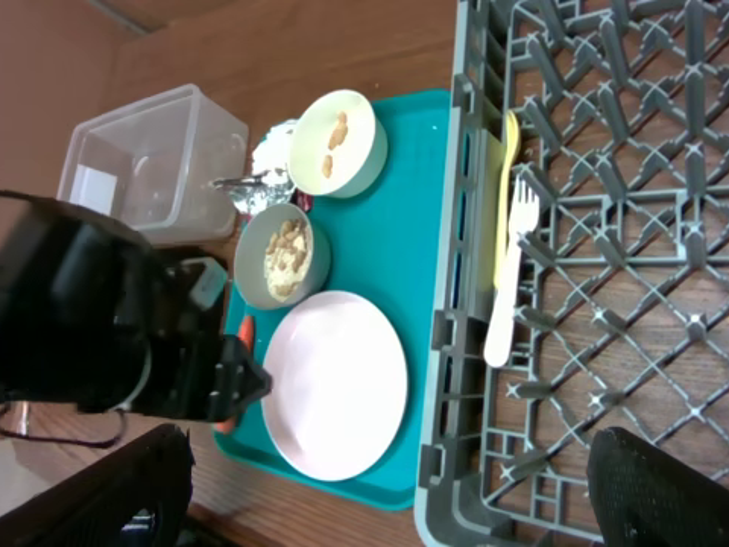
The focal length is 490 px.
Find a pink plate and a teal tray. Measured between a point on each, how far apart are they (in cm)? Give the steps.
Pink plate: pixel (334, 403), depth ≈ 50.9 cm
Teal tray: pixel (381, 225), depth ≈ 52.4 cm
Gap in the image plane ≈ 19.1 cm
Depth gap = 52.4 − 50.9 = 1.5 cm
Straight-line distance = √(gap in the image plane² + depth gap²) = √(19.1² + 1.5²) = 19.2 cm
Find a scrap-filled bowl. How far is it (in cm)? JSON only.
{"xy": [283, 256], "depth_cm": 57.7}
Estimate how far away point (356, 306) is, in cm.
50.3
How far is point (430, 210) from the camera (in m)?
0.50
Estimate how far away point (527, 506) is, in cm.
38.3
